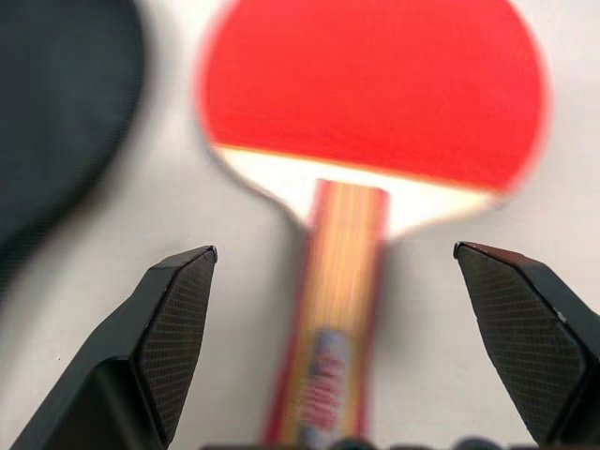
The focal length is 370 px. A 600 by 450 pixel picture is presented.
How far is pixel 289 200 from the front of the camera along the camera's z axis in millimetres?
136

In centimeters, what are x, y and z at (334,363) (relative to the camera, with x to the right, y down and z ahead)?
(1.2, 4.0, 10.7)

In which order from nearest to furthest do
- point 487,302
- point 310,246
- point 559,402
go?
point 559,402, point 487,302, point 310,246

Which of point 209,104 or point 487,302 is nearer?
point 487,302

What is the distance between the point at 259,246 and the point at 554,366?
0.103m

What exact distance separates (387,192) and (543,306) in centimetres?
7.3

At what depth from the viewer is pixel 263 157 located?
5.53 inches

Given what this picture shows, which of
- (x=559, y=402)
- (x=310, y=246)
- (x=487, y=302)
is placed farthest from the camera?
(x=310, y=246)

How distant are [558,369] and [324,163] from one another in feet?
0.317

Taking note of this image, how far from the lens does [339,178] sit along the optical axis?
137 mm

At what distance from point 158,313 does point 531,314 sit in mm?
72

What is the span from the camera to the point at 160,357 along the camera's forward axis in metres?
0.067

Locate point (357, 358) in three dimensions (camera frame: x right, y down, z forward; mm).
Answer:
(20, 40, 109)

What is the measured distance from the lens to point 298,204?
0.135 meters

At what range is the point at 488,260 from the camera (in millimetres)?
89

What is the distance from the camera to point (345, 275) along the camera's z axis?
4.65 inches

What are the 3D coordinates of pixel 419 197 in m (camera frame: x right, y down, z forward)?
(0.047, -0.010, 0.135)

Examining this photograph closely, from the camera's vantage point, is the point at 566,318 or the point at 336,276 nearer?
the point at 566,318

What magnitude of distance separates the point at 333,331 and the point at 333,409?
21 mm

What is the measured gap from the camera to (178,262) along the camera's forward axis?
84mm

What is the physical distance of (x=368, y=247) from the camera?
0.123 meters

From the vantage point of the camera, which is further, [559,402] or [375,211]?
[375,211]

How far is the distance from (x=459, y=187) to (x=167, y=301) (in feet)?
0.370
